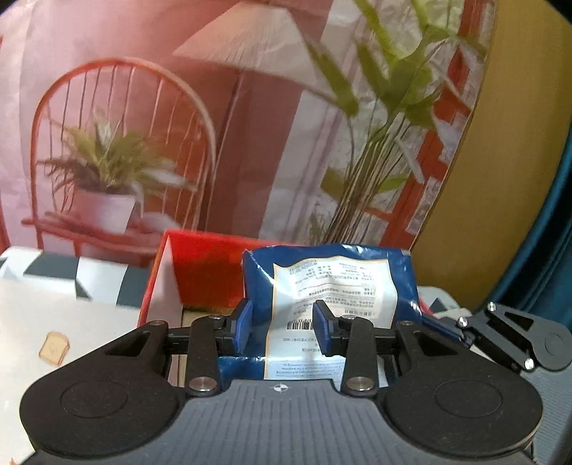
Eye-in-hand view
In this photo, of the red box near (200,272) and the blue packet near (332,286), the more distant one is the red box.
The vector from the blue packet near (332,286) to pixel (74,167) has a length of 50.7 cm.
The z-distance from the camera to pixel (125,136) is 37.7 cm.
